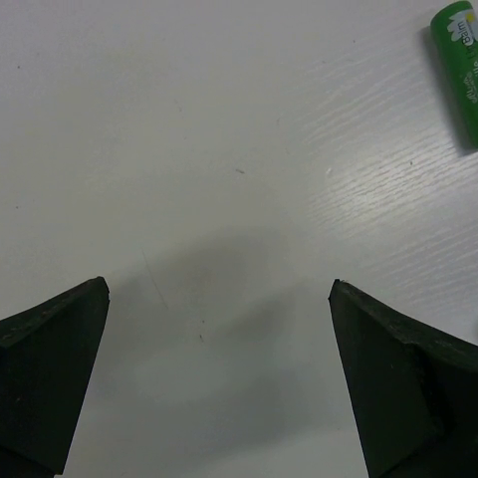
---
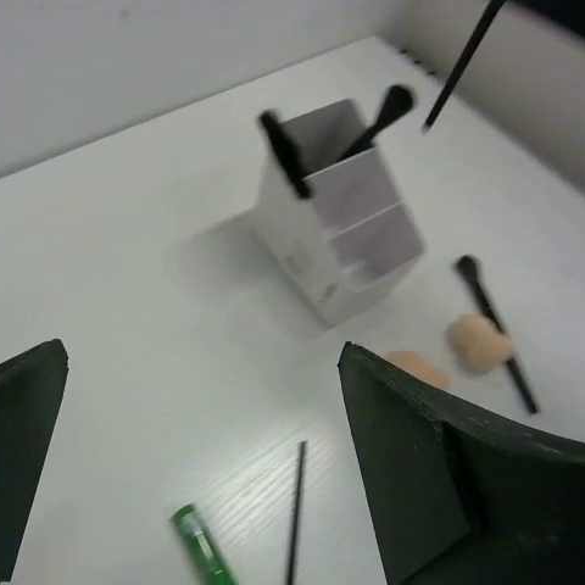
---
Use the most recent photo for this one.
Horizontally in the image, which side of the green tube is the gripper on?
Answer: Right
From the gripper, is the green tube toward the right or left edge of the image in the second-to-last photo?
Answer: Right
